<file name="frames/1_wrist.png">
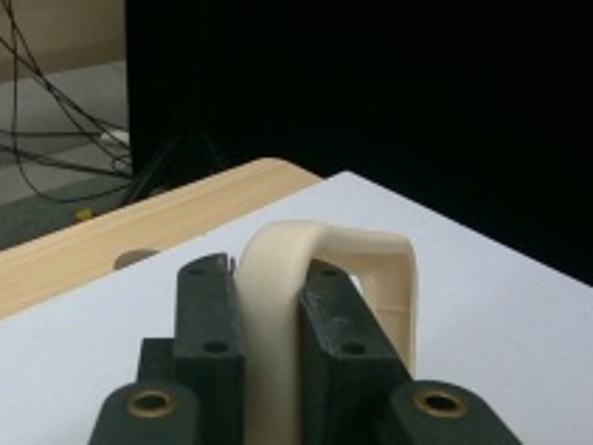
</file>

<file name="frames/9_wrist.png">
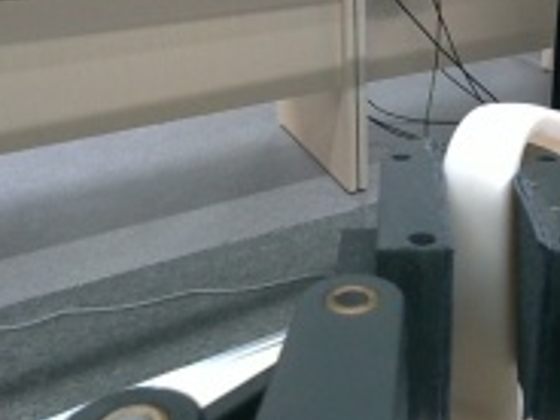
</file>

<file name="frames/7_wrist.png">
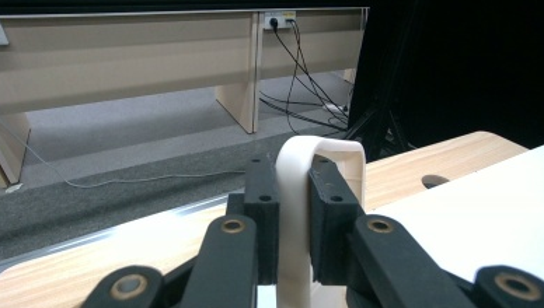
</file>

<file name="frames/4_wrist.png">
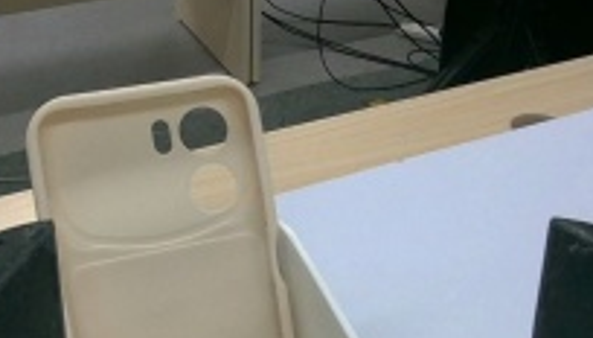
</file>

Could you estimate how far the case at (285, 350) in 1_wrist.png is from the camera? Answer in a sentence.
I'd estimate 0.09 metres.
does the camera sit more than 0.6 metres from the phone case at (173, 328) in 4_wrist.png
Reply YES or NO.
NO
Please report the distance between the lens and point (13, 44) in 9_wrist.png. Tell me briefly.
Depth: 1.44 metres.
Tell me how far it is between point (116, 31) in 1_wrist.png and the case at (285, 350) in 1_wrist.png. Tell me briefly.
Roughly 1.87 metres in a straight line.
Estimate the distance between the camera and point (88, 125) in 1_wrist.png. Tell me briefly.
Close to 2.09 metres.
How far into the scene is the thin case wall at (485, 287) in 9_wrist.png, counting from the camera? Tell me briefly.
Maybe 0.09 metres.
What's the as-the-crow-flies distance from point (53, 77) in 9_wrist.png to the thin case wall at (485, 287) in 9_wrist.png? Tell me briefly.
~1.53 metres
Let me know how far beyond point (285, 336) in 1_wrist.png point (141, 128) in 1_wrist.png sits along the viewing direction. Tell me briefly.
1.37 metres more distance.
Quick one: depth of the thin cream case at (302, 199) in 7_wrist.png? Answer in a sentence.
It's 0.09 metres away.
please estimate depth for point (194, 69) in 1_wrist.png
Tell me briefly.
About 1.39 metres from the camera.
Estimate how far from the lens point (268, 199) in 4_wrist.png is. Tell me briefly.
Around 0.23 metres.
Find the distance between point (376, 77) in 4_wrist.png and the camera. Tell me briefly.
Roughly 1.93 metres.
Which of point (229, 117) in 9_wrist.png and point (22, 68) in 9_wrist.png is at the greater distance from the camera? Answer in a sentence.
Point (229, 117) in 9_wrist.png is farther.
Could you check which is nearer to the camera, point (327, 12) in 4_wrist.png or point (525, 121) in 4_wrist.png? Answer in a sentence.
Point (525, 121) in 4_wrist.png is nearer the lens.
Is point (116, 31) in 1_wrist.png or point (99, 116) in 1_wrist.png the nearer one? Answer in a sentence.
That's point (116, 31) in 1_wrist.png.
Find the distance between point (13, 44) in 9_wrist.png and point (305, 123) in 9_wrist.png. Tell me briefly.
Somewhere around 0.90 metres.
